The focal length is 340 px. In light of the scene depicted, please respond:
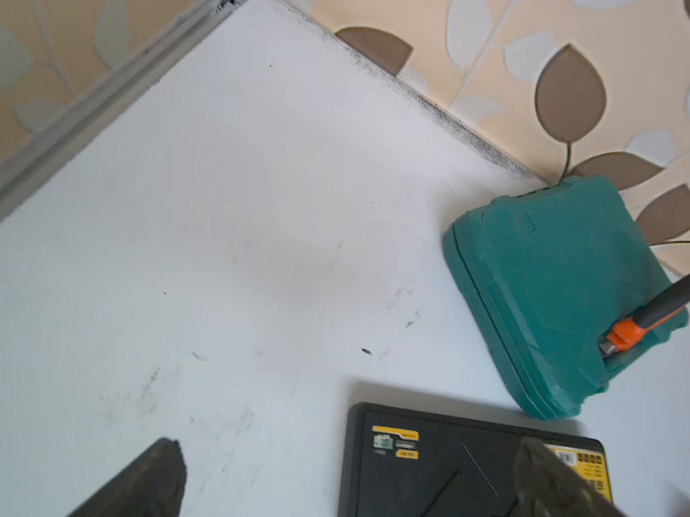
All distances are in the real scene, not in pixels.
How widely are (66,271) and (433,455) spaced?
11.71 inches

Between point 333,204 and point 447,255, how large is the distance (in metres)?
0.127

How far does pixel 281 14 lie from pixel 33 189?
31.4 cm

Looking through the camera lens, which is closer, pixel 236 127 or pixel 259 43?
pixel 236 127

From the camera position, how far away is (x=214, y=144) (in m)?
0.319

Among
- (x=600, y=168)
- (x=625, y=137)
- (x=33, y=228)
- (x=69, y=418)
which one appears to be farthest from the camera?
(x=600, y=168)

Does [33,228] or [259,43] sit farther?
[259,43]

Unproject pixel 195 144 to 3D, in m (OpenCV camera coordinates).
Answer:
(-0.136, -0.098, 0.314)

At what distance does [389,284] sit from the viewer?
324mm

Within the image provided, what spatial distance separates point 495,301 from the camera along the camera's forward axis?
304 millimetres

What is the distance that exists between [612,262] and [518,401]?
175 millimetres

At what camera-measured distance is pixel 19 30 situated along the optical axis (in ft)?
0.853

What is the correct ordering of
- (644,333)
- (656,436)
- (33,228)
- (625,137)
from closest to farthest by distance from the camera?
(33,228)
(644,333)
(656,436)
(625,137)

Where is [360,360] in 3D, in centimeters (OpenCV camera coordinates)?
(1.4, 8.2, 28.8)

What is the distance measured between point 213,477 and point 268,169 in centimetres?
24.1

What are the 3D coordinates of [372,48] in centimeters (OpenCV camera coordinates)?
(3.6, -25.6, 44.5)

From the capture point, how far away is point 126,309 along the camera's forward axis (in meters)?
0.249

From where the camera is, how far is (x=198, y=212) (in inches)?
11.46

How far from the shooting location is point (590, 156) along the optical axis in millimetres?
435

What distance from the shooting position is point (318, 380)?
10.70 inches

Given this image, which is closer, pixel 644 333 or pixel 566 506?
pixel 566 506

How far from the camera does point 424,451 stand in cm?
25.2

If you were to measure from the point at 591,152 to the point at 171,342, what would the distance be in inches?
20.25
